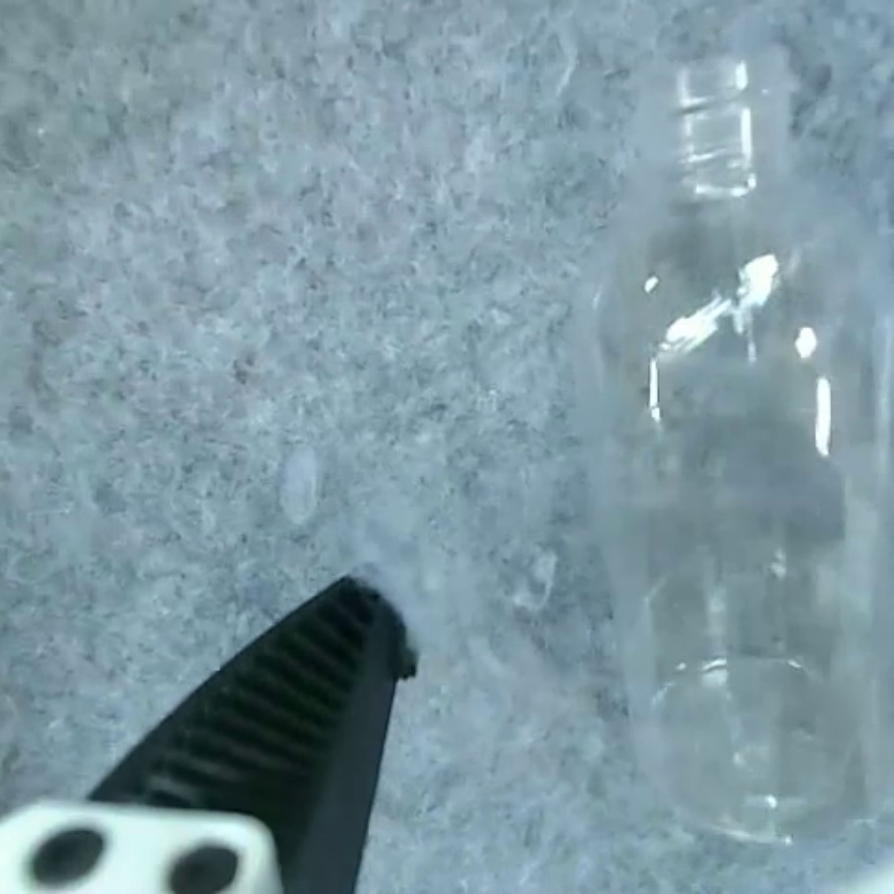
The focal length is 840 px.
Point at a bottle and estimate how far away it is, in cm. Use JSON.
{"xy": [738, 326], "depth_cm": 13.4}
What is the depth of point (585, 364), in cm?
13.7
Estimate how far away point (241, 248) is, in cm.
13.2
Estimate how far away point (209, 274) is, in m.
0.134
